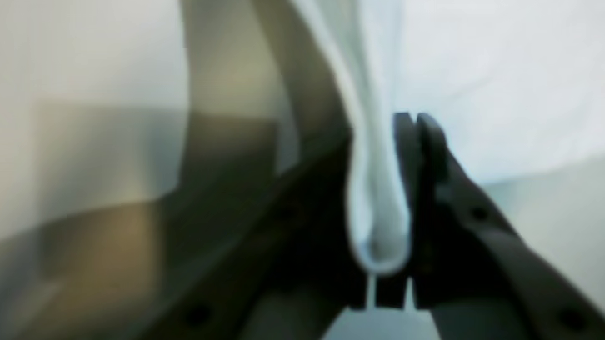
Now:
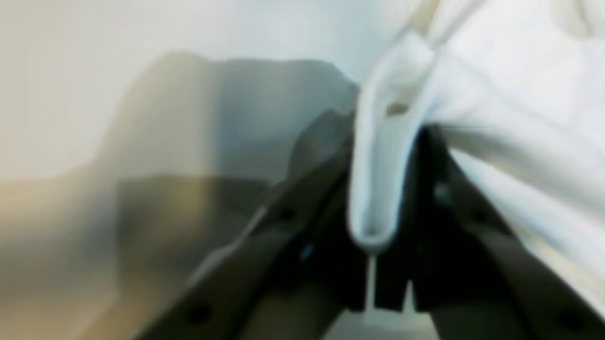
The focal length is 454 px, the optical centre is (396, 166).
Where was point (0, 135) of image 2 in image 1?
out of view
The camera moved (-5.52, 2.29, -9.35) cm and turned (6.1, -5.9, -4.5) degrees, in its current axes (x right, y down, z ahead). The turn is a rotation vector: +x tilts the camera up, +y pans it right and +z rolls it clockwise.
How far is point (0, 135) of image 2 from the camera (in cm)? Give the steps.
In image 1: out of view, so can't triangulate
Depth by eye ≈ 9.6 cm
